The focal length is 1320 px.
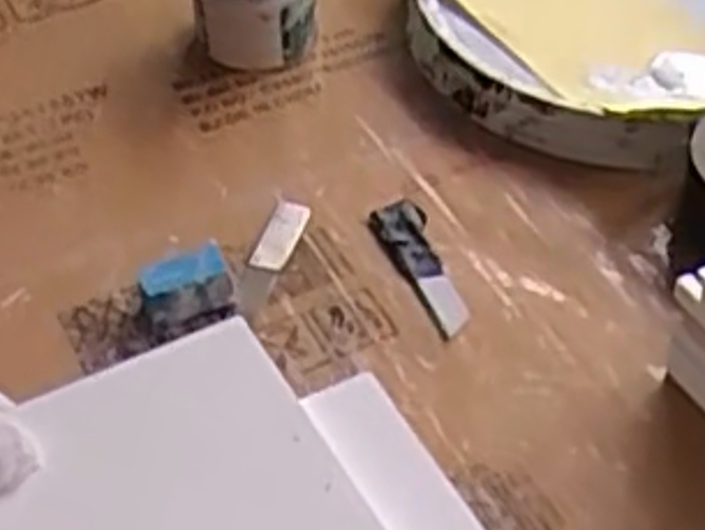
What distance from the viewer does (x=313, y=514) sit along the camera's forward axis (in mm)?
506

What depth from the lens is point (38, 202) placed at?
30.34 inches

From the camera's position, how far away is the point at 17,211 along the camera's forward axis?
0.765 meters

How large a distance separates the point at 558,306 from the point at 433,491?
0.204m

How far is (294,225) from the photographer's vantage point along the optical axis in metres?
0.732

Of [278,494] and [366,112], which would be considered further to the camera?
[366,112]

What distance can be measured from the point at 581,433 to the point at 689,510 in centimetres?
6.1

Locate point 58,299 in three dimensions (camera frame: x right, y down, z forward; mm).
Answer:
(-157, 18, 711)

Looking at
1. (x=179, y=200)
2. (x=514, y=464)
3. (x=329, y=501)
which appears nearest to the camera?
(x=329, y=501)

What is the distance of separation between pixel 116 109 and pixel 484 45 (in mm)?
232

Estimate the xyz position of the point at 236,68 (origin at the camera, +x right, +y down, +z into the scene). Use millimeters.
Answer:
(-73, -123, 822)

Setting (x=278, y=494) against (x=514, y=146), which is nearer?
(x=278, y=494)

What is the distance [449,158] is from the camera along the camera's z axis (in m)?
0.777

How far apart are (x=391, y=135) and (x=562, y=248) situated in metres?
0.136

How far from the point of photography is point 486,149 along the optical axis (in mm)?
777

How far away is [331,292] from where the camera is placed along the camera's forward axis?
71.3cm

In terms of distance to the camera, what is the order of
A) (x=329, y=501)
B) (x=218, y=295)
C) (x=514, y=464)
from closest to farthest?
1. (x=329, y=501)
2. (x=514, y=464)
3. (x=218, y=295)

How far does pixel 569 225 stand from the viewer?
2.375 ft

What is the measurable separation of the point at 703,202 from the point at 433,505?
0.310m

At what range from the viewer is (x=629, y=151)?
760 mm

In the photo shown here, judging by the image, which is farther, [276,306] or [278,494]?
[276,306]

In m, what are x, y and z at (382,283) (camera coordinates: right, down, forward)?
(0.016, 0.010, 0.717)

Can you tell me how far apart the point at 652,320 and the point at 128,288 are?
0.281 m
